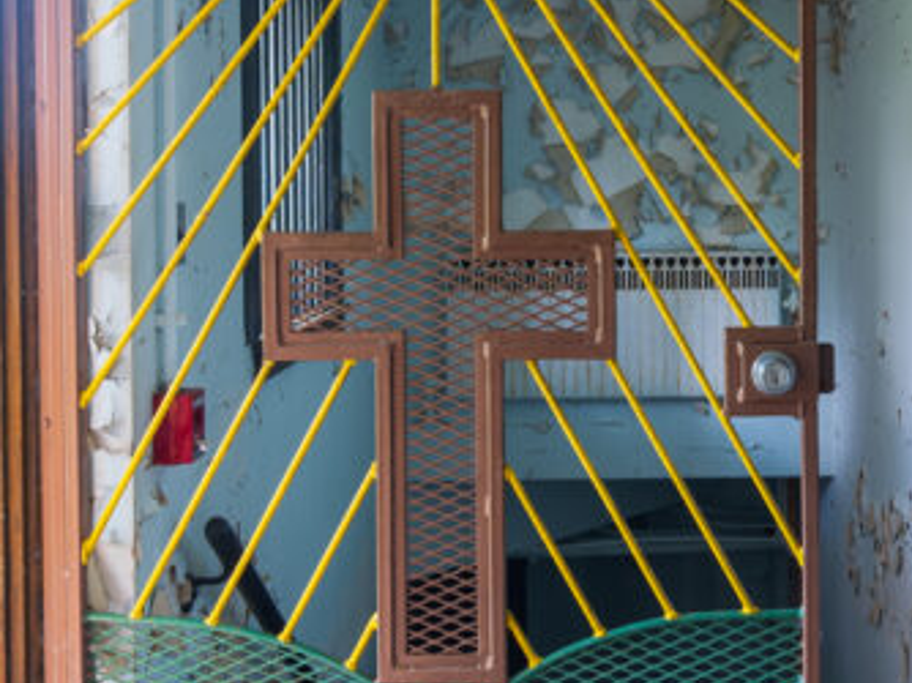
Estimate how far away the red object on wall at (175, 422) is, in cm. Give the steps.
Opposite edges: (179, 388), (179, 466)
Actual size ≈ 12.3 cm
Size in the image = 466 − 388 = 78 px
Focal length ≈ 1410 px
Depth = focal length × actual size ÷ size in the image = 1410 × 12.3 ÷ 78 = 222.3 cm
